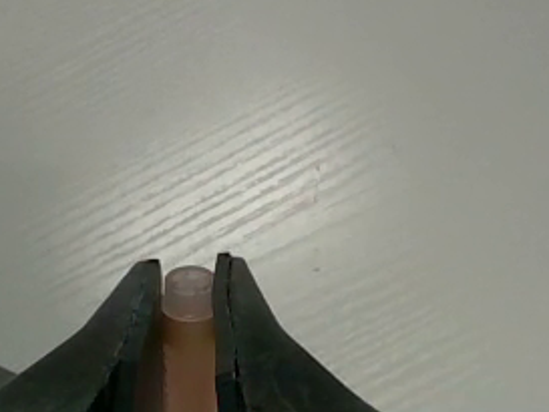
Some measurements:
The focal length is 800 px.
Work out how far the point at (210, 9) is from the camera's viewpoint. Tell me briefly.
Close to 31.7 centimetres.

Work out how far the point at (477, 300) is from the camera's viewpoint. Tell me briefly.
Close to 29.4 centimetres.

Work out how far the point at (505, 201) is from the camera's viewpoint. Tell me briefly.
Close to 30.3 centimetres.

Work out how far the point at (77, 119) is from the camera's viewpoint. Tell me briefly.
Close to 30.5 centimetres.

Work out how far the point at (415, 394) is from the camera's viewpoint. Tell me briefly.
Close to 28.6 centimetres.

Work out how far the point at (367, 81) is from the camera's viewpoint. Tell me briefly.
Close to 31.2 centimetres.

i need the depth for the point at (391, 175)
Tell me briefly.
30.4 centimetres.

